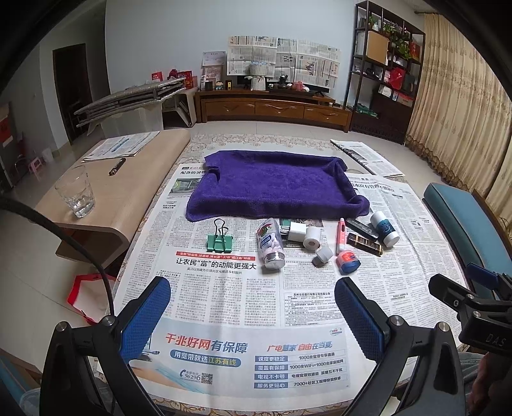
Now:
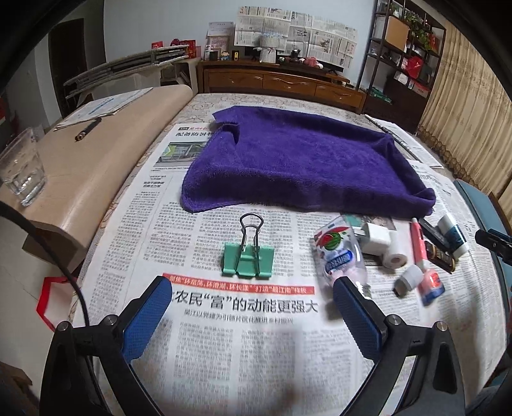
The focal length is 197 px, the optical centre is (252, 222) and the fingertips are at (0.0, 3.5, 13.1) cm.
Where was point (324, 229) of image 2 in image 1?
[261, 226]
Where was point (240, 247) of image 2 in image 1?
[215, 236]
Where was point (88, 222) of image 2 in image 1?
[131, 227]
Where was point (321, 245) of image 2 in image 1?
[259, 235]
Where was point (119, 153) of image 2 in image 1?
[145, 186]
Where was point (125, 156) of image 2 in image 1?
[148, 188]
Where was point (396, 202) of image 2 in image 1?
[322, 209]
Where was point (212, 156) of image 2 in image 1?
[202, 190]
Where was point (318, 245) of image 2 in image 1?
[258, 235]
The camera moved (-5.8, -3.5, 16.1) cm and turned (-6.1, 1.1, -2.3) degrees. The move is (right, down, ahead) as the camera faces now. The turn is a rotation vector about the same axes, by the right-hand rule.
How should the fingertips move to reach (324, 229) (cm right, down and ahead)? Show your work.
Same point in image 1: (261, 226)
Lens distortion: small
With the camera's turn undone = (261, 226) rotated by (6.1, -1.1, 2.3) degrees = (257, 205)
Disparity in x = 257 − 324 = -67 px
Pixels from centre = 257 − 252 = 5 px
Depth = (focal length × move right − pixels from centre × move ahead) ÷ disparity = (197 × (-5.8) − 5 × 16.1) ÷ (-67) = (-1142.6 − 80.5) ÷ (-67) = -1223.1 ÷ (-67) = 18.3 cm
Right of the camera ≈ 7.0 cm
Down from the camera ≈ 0.6 cm
Offset = (right, down, depth) − fingertips = (7.0, 0.6, 18.3) − (0.0, 3.5, 13.1) = (7.0, -2.9, 5.2) cm
Is that point where the fingertips would close? no
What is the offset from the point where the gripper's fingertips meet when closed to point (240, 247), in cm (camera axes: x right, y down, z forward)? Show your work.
Same point in image 1: (215, 236)
Lens distortion: small
With the camera's turn undone = (215, 236) rotated by (6.1, -1.1, 2.3) degrees = (211, 213)
Disparity in y = 213 − 247 = -34 px
Pixels from centre = 213 − 222 = -9 px
Depth = (focal length × move down − pixels from centre × move ahead) ÷ disparity = (197 × (-3.5) − (-9) × 16.1) ÷ (-34) = (-689.5 − (-144.9)) ÷ (-34) = -544.6 ÷ (-34) = 16.0 cm
Right of the camera = (x − centre x) × depth ÷ focal length = (240 − 252) × 16.0 ÷ 197 = -1.0 cm
Down from the camera = (y − centre y) × depth ÷ focal length = (247 − 222) × 16.0 ÷ 197 = 2.0 cm
Offset = (right, down, depth) − fingertips = (-1.0, 2.0, 16.0) − (0.0, 3.5, 13.1) = (-1.0, -1.5, 2.9) cm
Is that point where the fingertips would close? no
